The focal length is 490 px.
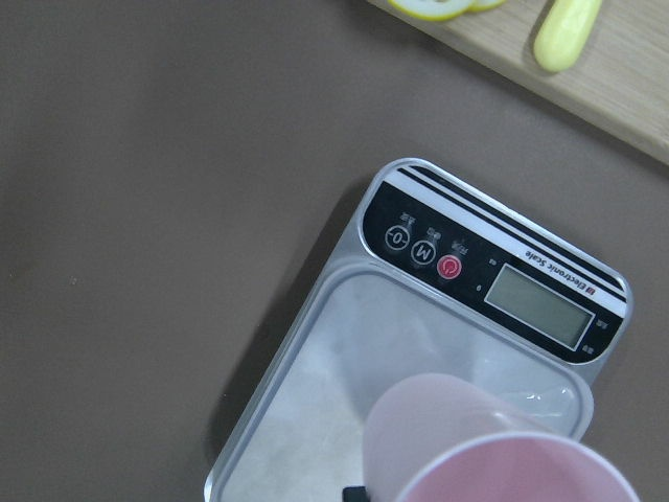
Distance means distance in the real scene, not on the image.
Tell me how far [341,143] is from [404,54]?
0.06 metres

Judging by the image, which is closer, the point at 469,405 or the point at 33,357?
the point at 469,405

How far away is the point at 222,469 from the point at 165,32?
0.21 m

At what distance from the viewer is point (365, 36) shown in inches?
9.58

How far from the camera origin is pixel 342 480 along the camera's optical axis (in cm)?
22.5

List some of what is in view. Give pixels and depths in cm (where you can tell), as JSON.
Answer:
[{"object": "cup", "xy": [492, 451]}, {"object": "scale", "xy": [418, 315], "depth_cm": 22.1}]

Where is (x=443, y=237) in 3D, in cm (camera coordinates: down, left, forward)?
(-0.8, -5.2, 23.3)

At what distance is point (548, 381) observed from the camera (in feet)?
0.74

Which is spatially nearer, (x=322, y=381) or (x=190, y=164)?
(x=322, y=381)

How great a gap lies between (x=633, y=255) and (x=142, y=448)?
28.2 centimetres

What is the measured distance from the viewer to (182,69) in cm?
24.0

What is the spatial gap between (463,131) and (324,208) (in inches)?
3.23

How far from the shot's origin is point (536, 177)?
0.26 m

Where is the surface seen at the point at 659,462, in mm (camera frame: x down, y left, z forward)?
(119, -184, 274)

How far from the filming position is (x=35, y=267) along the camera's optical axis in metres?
0.24

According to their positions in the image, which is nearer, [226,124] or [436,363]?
[436,363]

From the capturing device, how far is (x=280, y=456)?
222mm

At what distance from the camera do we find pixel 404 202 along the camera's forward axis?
9.08 inches
